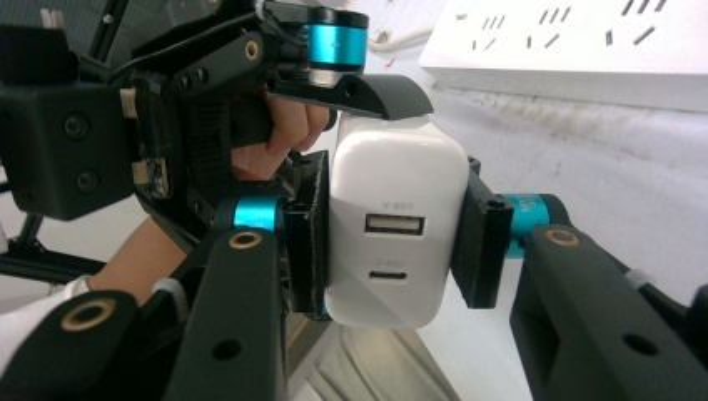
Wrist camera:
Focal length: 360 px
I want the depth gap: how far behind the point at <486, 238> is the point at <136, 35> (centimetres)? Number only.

5.5

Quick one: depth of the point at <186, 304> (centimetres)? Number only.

7.1

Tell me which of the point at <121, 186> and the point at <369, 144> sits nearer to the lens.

point at <369, 144>

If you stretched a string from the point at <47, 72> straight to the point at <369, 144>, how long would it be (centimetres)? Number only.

11.5

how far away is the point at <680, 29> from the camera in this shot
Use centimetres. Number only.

13.5

